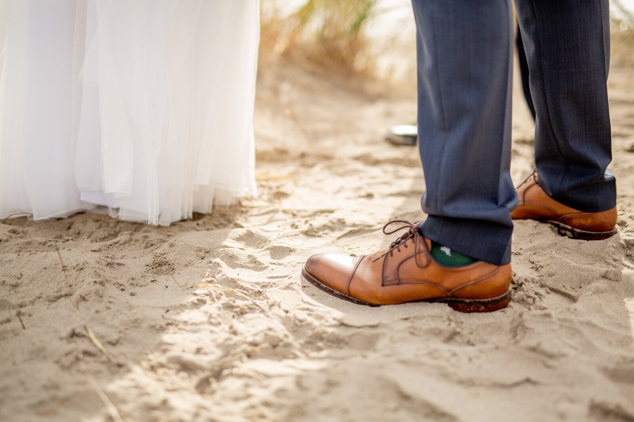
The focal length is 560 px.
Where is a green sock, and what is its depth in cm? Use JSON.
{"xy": [449, 257], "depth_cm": 76.0}
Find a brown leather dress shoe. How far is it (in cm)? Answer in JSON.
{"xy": [410, 277], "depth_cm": 77.1}
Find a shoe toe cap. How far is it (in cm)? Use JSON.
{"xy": [331, 270], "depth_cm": 81.7}
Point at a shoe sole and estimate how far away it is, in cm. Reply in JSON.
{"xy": [450, 301], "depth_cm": 77.2}
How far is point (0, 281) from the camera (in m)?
0.793
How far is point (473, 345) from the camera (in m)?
0.697
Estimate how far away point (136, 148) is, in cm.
94.8
